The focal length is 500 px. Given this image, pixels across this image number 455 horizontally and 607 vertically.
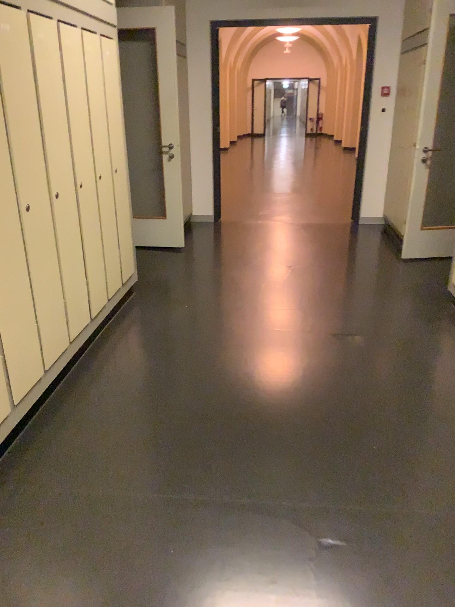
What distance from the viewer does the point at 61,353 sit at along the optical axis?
8.51 feet

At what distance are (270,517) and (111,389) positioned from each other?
1.15 m

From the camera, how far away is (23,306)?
2191mm

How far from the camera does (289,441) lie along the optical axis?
7.31 ft

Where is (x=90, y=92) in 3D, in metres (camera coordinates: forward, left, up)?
(2.84, 0.77, 1.15)

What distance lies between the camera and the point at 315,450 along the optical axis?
216 cm

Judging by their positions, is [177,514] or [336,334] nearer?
[177,514]

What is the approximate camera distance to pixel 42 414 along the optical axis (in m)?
2.38

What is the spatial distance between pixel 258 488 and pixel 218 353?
44.3 inches

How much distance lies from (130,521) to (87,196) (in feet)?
5.90

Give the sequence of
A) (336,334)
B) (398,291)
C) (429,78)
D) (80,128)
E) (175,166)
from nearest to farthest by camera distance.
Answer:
(80,128)
(336,334)
(398,291)
(429,78)
(175,166)

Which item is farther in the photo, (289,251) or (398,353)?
(289,251)

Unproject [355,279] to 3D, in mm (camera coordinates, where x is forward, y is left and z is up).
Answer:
(4160, -1068, 141)

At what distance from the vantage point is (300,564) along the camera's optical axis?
1.62 metres

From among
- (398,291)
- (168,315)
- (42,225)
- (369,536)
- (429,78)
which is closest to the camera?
(369,536)

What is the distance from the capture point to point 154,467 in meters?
2.07

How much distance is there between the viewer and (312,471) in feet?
6.70

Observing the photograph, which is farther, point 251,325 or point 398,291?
point 398,291

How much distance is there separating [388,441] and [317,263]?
2562mm

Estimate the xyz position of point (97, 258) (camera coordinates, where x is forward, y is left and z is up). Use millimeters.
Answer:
(3070, 791, 235)

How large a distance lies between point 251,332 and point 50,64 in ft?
6.17

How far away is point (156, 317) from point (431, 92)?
9.71 feet

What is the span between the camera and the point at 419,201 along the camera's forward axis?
450 cm
